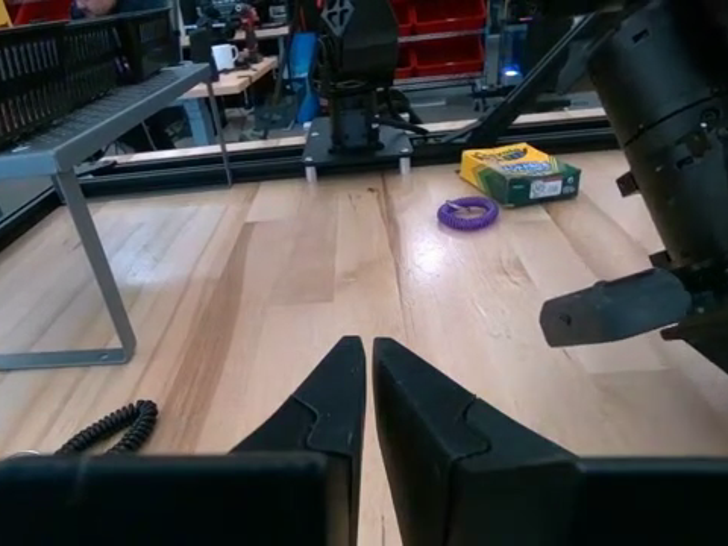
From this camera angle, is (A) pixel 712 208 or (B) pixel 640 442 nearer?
(A) pixel 712 208

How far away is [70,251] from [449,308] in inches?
14.36

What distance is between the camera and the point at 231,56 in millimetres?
1922

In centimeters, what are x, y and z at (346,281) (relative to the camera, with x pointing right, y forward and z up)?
(-1.4, 36.7, -0.6)

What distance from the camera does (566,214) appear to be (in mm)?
436

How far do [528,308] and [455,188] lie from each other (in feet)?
0.70

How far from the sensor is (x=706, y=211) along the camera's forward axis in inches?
7.18

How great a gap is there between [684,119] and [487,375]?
0.488ft

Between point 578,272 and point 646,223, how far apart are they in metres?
0.10

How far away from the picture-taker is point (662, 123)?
0.19 metres

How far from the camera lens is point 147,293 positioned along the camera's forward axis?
1.220 ft

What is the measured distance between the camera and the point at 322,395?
0.249 ft

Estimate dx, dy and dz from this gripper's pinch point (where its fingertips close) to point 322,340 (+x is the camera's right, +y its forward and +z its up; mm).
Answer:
(-28, 198, -22)

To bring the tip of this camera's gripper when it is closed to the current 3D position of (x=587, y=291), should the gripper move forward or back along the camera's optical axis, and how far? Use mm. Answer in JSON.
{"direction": "forward", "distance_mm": 91}

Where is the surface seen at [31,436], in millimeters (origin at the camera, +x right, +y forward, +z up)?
(-181, 251, -89)

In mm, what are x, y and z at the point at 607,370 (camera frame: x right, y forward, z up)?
(128, 270, -52)

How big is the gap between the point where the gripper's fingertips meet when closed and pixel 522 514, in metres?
0.07

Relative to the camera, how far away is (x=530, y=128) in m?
0.60

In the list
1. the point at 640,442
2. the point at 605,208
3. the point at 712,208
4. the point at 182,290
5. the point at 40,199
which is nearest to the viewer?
the point at 712,208

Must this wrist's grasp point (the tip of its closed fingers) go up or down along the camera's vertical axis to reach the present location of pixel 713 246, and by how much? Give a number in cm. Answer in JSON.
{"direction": "up", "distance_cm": 3.0}

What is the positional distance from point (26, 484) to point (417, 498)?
0.181 ft

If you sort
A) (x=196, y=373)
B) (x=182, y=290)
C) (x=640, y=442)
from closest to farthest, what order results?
(x=640, y=442) → (x=196, y=373) → (x=182, y=290)

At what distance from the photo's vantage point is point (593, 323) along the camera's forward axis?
0.19 metres

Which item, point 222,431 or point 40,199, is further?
point 40,199

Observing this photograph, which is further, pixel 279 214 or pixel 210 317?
pixel 279 214

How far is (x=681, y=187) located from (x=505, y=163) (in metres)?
0.30

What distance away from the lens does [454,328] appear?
0.31 m
